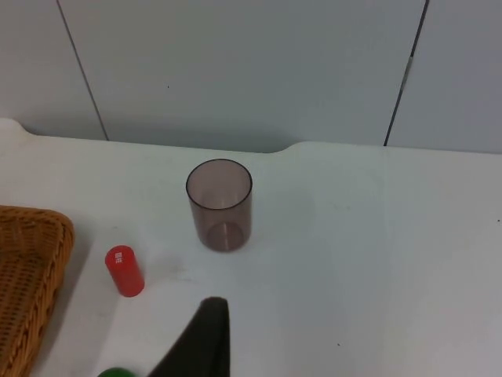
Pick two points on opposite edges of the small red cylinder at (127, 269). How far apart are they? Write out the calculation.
Real size ≈ 2.8 cm
Edges: (112, 277), (137, 265)
Apparent size = √((137 - 112)² + (277 - 265)²) = 28 px
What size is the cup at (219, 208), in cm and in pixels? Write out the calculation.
Real size ≈ 10.8 cm
Edges: (219, 159), (219, 250)
Apparent size = 250 - 159 = 91 px
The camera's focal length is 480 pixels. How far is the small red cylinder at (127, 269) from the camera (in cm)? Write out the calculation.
Distance = focal length · real size / apparent size = 480 · 2.8 / 28 = 48.0 cm
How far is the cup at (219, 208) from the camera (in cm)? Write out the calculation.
Distance = focal length · real size / apparent size = 480 · 10.8 / 91 = 57.0 cm
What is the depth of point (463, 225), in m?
0.581
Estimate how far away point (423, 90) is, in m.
0.579
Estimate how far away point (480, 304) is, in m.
0.514
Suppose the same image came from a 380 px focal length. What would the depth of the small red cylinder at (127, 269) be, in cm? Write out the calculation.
Distance = focal length · real size / apparent size = 380 · 2.8 / 28 = 38.0 cm
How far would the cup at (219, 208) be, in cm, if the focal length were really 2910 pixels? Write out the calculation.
Distance = focal length · real size / apparent size = 2910 · 10.8 / 91 = 345.4 cm
